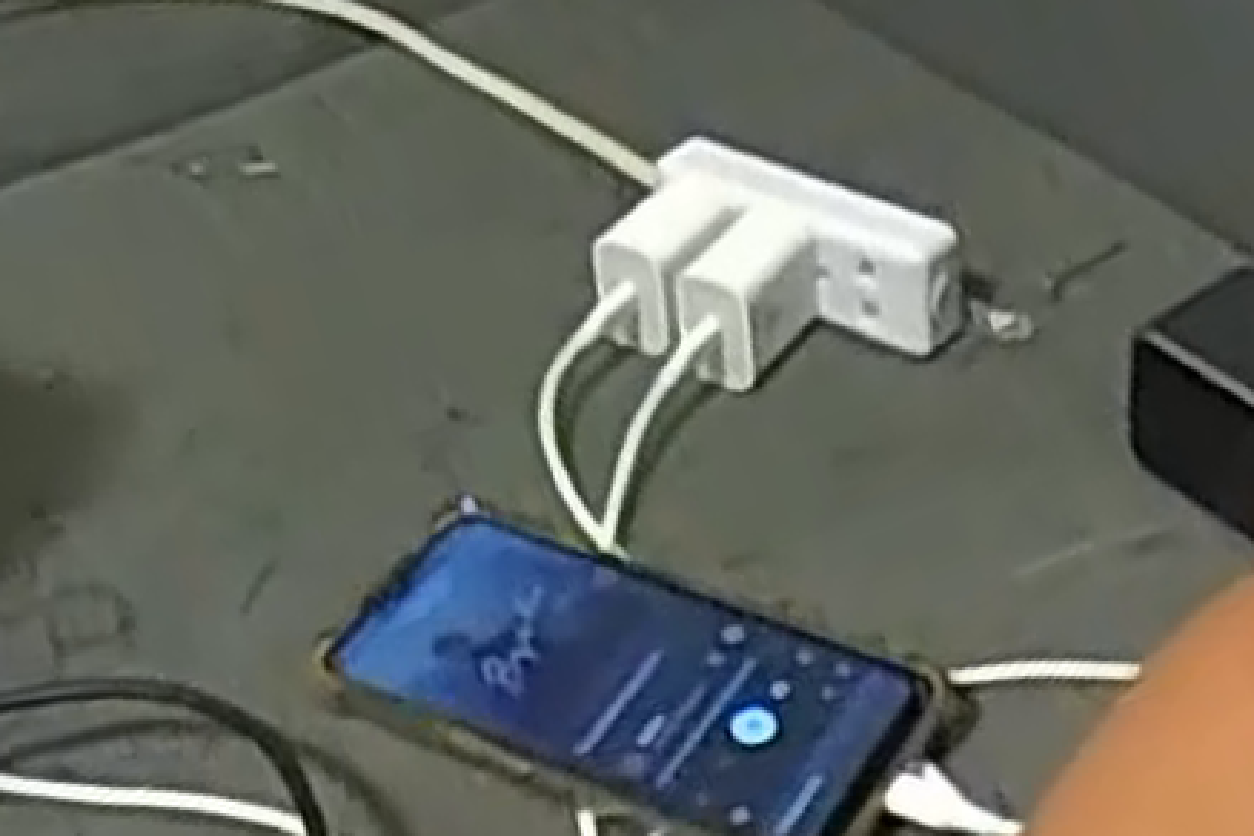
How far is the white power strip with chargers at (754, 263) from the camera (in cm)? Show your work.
Endpoints: (611, 223), (948, 343)
Real size ~ 11.7 cm
Apparent size = sqrt((948 - 611)**2 + (343 - 223)**2) = 358 px
Focal length ~ 2270 px
Distance = focal length * real size / apparent size = 2270 * 11.7 / 358 = 74.2 cm
